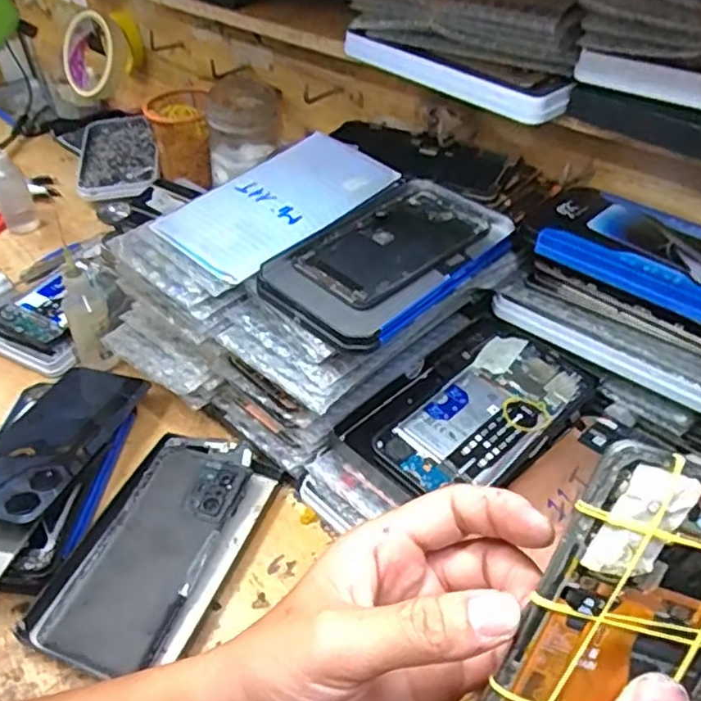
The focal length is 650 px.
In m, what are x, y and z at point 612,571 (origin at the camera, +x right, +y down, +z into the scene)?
(0.085, 0.072, 0.213)

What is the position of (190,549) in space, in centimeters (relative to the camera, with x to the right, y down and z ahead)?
(-10.2, 12.7, 39.7)

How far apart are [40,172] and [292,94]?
34.3 cm

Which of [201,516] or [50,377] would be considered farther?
[50,377]

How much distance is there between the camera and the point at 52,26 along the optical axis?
931 mm

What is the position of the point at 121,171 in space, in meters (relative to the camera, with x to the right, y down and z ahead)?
(-0.264, -0.205, 0.746)

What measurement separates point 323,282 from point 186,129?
1.232ft

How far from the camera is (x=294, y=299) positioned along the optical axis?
40.0 cm

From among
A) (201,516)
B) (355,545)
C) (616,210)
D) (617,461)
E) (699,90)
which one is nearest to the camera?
(617,461)

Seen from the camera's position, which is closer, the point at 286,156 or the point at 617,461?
the point at 617,461

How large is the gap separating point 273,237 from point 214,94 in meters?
0.318

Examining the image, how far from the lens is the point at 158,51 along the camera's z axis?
73.0 centimetres

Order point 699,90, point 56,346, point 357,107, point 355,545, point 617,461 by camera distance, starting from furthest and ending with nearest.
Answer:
point 357,107 > point 56,346 > point 699,90 > point 355,545 > point 617,461

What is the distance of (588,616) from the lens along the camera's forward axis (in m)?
0.216

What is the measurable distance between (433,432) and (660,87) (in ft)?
0.746

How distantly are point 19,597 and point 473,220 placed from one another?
1.304ft

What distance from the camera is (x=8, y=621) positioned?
36.7cm

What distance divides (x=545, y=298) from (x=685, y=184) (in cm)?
11.1

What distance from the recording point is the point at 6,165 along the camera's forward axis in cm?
66.7

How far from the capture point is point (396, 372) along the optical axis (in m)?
0.470

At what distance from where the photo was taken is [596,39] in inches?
14.97

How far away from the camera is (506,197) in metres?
0.503

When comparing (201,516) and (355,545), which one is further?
(201,516)
